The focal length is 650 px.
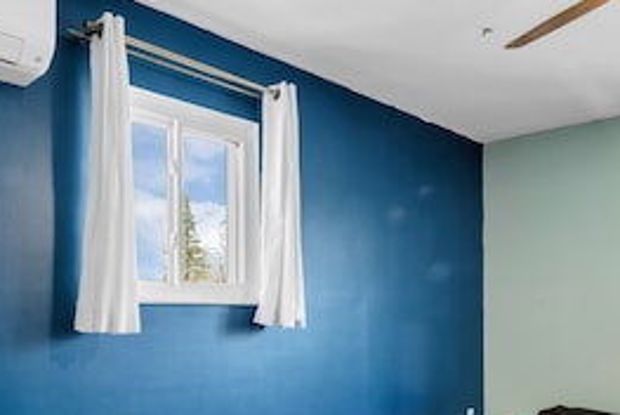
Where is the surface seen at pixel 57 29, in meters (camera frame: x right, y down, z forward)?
(-0.97, -0.67, 2.54)

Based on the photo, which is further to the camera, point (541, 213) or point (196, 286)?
point (541, 213)

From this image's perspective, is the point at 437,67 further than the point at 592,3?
Yes

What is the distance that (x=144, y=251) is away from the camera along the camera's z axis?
2.80 meters

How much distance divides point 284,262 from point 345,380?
96cm

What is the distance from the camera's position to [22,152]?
2.36 meters

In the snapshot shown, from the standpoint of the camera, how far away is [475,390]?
4.72 metres

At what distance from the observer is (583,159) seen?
182 inches

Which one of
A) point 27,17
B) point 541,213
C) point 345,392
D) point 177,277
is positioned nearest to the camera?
point 27,17

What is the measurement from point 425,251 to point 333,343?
1139 millimetres

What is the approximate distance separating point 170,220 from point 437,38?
5.05 feet

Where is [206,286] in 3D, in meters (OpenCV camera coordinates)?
(-0.49, 0.38, 2.95)

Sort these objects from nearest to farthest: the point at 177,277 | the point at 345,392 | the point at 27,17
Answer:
the point at 27,17
the point at 177,277
the point at 345,392

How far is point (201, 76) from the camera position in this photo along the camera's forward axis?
9.97 feet

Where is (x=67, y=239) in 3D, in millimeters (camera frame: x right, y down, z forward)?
(-931, 131, 2433)

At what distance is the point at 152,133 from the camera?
2919mm

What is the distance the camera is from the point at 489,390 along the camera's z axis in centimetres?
481

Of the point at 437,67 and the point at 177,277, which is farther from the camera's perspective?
the point at 437,67

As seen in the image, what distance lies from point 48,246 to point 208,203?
915 millimetres

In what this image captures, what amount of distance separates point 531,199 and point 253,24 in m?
2.68

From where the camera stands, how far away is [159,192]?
2.90 m

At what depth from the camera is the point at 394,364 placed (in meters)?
3.99

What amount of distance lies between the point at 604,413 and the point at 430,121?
2.28 meters
